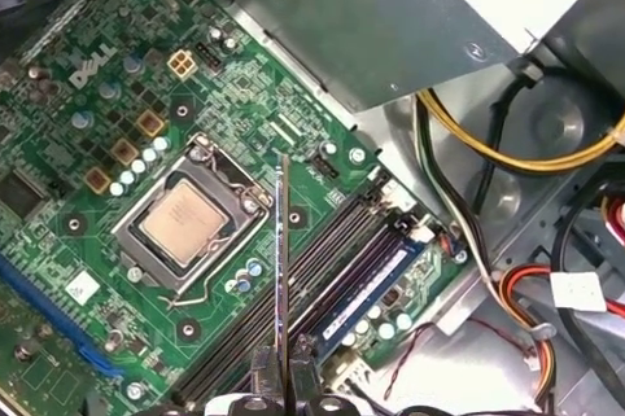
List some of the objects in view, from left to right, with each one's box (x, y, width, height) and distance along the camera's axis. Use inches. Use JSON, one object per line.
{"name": "black cable", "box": [414, 96, 77, 179], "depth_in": 9.6}
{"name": "black cable", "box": [471, 74, 63, 141], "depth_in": 10.5}
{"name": "yellow cable", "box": [498, 276, 57, 123], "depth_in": 8.9}

